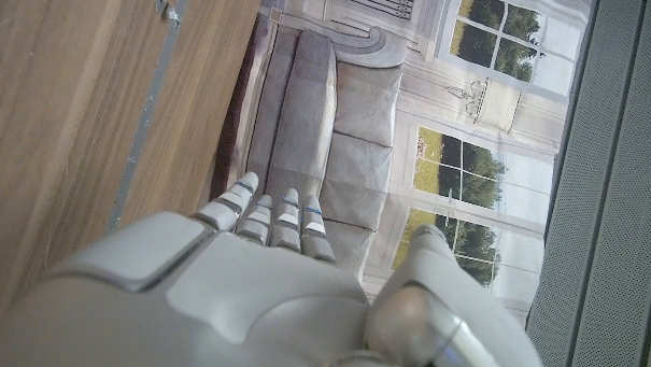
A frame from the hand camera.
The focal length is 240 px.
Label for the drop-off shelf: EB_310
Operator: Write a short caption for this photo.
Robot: Robot hand before a room backdrop
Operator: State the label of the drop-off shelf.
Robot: The drop-off shelf's label is EB_310.
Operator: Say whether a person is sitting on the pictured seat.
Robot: No, nobody is sitting on it.
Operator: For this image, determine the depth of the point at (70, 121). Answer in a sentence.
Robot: From the viewpoint of this photo, the point at (70, 121) is 18.2 cm away.
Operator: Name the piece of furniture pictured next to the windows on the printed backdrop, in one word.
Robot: Sofa
